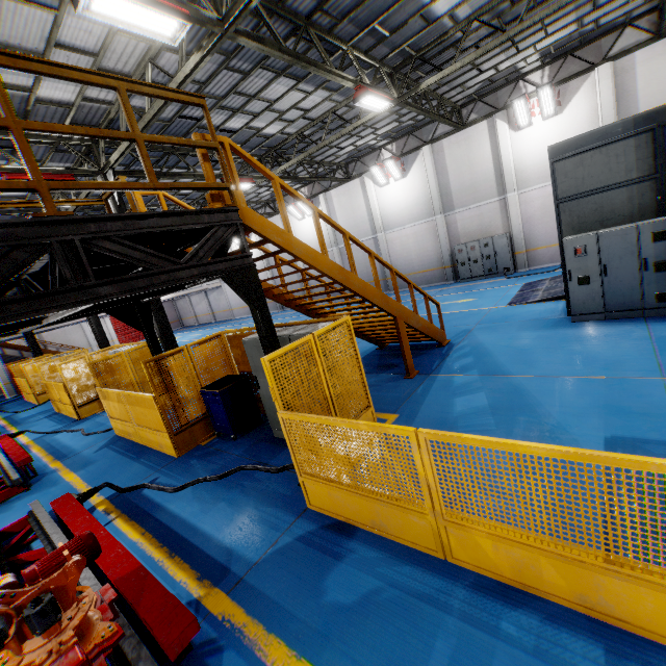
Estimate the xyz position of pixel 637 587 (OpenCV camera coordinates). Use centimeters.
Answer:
(218, 183, 239)

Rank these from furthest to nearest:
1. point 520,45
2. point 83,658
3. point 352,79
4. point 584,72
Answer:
point 584,72 → point 520,45 → point 352,79 → point 83,658

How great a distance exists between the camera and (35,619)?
277cm

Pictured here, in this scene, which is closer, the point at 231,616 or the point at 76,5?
the point at 231,616

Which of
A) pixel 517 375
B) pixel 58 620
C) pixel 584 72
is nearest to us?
pixel 58 620

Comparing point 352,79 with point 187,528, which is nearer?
point 187,528

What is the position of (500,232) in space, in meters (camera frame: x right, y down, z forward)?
(9.17, -5.51, 18.28)

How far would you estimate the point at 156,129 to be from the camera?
38.6 ft

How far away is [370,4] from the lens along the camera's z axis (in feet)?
28.2

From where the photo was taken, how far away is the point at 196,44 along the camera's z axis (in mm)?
8312

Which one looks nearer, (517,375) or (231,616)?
(231,616)

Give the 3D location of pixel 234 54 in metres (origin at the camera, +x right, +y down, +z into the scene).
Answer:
(-2.64, -7.48, 8.95)

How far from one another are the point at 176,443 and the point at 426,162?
1918 cm

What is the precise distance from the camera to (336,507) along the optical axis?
4.31 metres

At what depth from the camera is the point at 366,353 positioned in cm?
1108

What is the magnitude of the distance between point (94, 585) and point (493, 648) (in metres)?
4.20

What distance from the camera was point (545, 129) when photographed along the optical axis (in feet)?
51.7

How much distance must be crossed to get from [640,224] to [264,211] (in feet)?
84.1

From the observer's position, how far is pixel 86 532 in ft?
11.1

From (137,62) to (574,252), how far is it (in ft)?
39.3

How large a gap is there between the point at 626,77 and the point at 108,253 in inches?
796

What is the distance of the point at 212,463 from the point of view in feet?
21.8

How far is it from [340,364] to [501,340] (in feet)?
18.2
